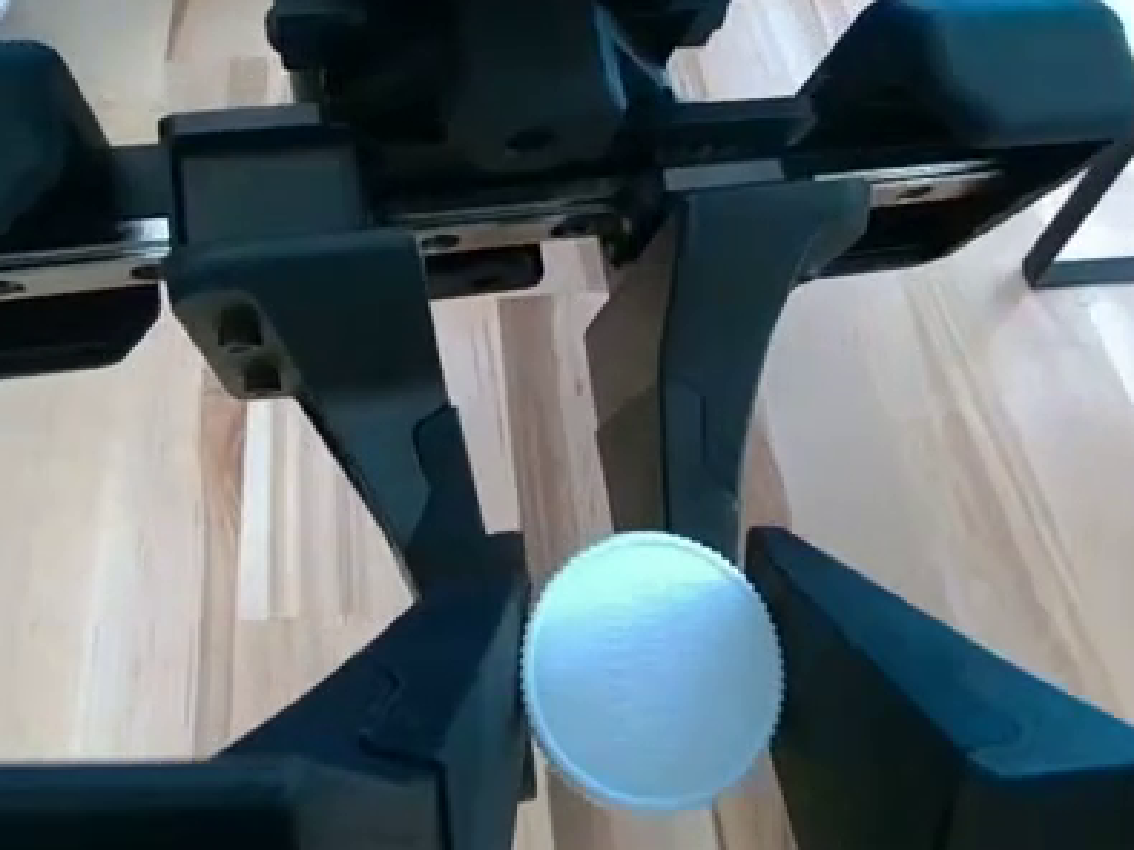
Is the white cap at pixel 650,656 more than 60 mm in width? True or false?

false

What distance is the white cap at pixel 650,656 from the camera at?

0.09 m

